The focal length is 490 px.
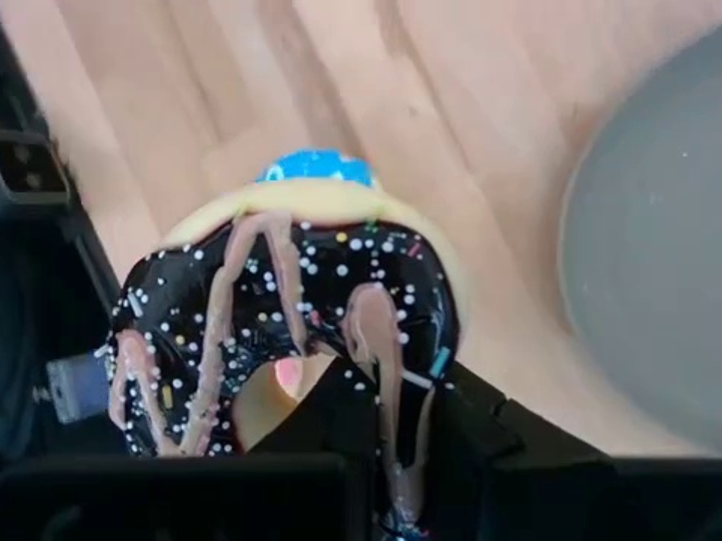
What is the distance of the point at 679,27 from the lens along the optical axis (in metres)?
0.228

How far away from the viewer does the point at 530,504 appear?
0.048 m

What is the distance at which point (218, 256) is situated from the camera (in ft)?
0.322

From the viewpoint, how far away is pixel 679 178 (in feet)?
0.761

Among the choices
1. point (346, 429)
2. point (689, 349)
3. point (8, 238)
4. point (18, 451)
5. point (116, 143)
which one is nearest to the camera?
point (346, 429)

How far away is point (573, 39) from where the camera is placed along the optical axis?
0.788 ft

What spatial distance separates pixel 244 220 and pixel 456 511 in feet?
0.210

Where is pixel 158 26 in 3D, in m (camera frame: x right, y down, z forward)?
(-0.127, -0.153, 0.298)

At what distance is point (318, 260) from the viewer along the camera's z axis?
9.3cm

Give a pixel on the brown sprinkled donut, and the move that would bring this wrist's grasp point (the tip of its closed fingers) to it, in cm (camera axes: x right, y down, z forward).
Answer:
(295,325), offset (-1.9, -0.8, -1.3)

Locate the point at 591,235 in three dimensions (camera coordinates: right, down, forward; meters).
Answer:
(0.112, -0.017, 0.240)

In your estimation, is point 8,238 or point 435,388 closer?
point 435,388

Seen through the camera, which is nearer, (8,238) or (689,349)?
(689,349)

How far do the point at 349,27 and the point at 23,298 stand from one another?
1.562ft

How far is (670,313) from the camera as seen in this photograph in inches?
9.25

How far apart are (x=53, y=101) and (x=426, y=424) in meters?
0.358

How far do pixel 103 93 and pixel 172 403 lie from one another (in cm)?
28.5

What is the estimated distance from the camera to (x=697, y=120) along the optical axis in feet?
0.747
